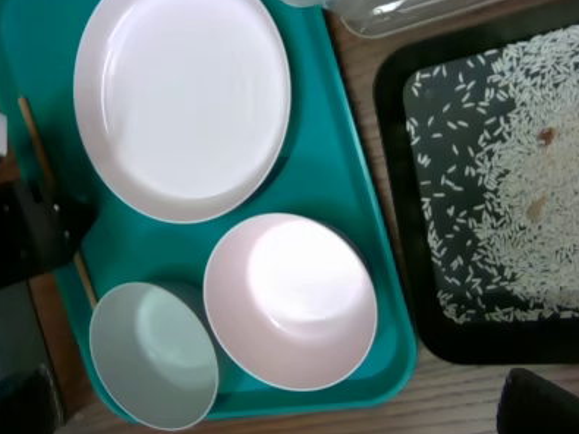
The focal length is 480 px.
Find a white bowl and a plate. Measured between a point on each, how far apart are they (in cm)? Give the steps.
White bowl: at (289, 296), depth ~ 35.1 cm
Plate: at (182, 79), depth ~ 35.5 cm
Difference across the image ~ 18.0 cm
Depth difference = 35.5 - 35.1 = 0.4 cm
Straight-line distance = sqrt(difference across the image**2 + depth difference**2) = sqrt(18.0**2 + 0.4**2) = 18.0 cm
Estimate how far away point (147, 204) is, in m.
0.377
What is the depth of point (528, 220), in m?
0.282
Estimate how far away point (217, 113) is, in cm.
34.9
